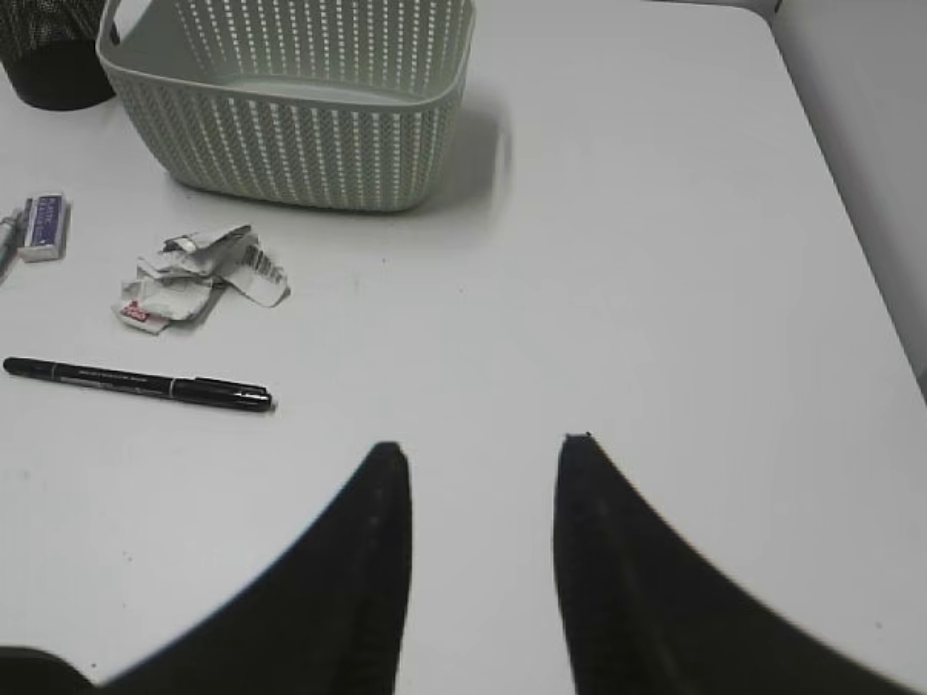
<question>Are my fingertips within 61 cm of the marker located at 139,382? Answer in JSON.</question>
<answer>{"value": true}</answer>
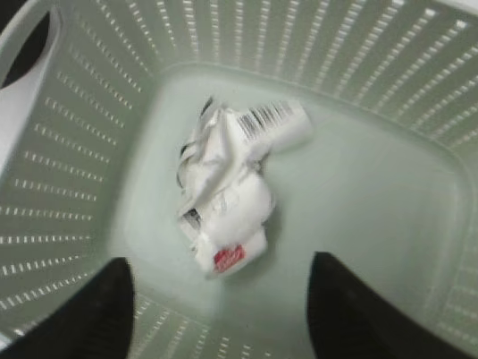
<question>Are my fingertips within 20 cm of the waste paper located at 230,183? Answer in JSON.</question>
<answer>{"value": true}</answer>
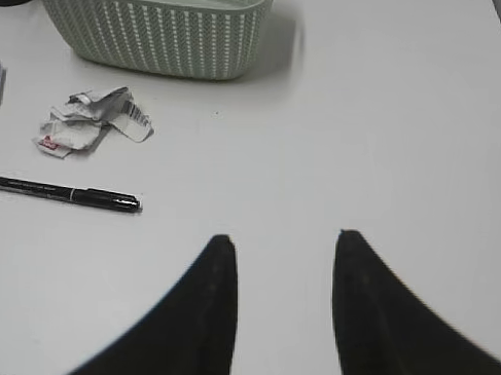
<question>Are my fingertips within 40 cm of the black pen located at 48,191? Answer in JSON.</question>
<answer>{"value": true}</answer>
